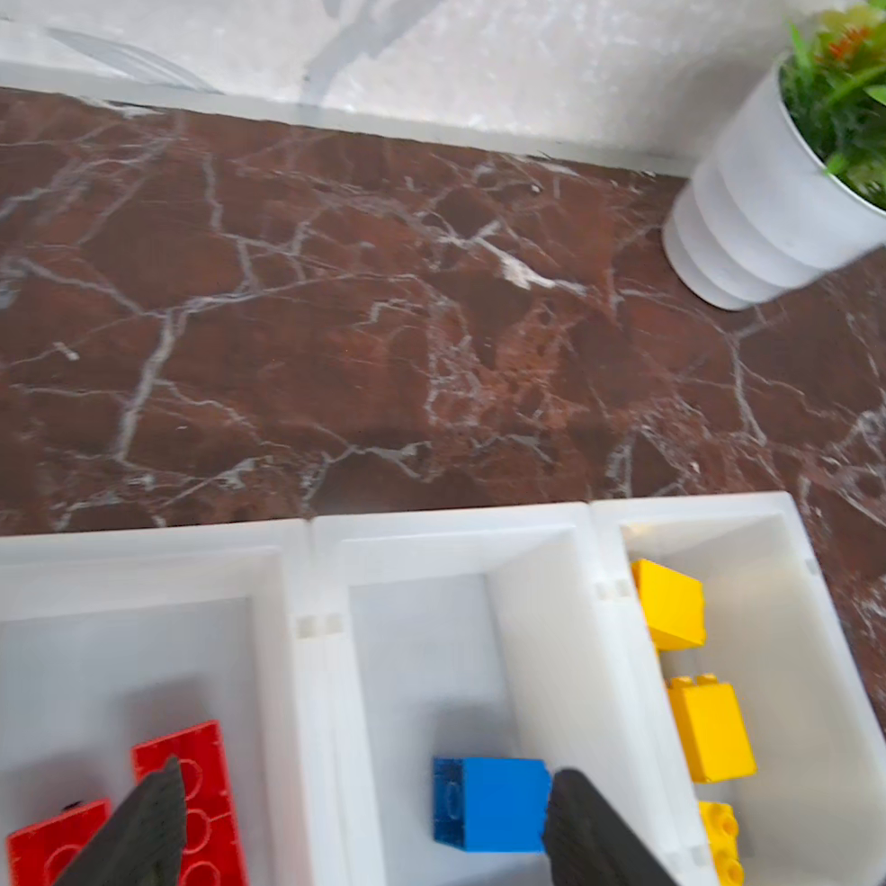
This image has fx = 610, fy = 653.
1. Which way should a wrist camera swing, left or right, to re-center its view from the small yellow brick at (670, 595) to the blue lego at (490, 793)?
Left.
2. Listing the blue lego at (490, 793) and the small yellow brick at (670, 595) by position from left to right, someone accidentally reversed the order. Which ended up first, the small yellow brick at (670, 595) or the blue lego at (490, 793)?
The small yellow brick.
